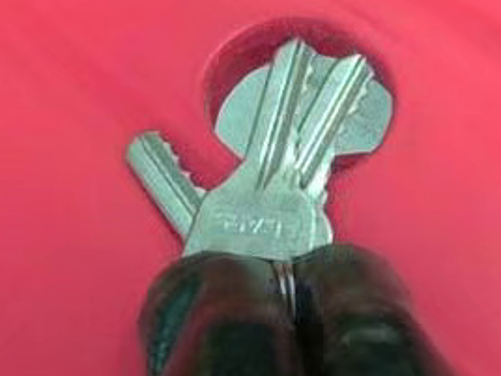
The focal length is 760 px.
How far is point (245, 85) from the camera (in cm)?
12.8
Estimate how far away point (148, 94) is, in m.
0.125
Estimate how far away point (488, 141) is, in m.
0.110
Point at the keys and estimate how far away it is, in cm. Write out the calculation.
Position in the image: (275, 161)
Edges: (173, 228), (387, 93)
Span in pixels = √((387 − 173)² + (228 − 93)²) = 253 px
Real span ≈ 3.9 cm
Distance = focal length × real span / span in pixels = 760 × 3.9 / 253 = 11.7 cm
